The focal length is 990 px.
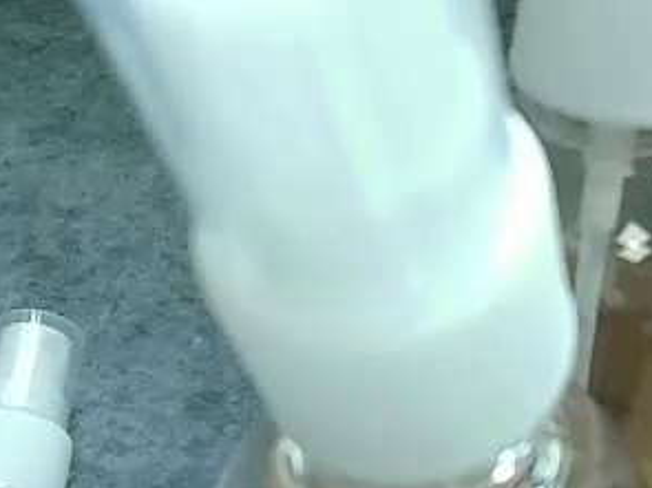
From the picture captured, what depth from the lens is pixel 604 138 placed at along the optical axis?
0.332 feet

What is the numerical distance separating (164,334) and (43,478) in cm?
5.1

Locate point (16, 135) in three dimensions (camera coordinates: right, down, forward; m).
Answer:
(-0.081, -0.028, 0.280)

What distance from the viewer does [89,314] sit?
0.230 metres

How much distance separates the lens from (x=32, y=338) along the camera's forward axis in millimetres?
199

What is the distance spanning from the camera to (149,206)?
255mm

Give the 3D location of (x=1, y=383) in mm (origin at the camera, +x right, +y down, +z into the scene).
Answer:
(-59, 26, 191)

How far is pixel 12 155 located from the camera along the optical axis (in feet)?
0.898

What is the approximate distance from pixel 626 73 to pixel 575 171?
1.3 cm

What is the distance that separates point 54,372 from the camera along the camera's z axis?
0.644 ft

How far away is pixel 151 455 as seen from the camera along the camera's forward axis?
0.200 m

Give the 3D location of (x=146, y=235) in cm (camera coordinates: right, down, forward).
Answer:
(-4.3, -0.2, 24.8)

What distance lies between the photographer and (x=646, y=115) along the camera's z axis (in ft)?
0.318

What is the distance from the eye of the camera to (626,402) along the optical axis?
123mm
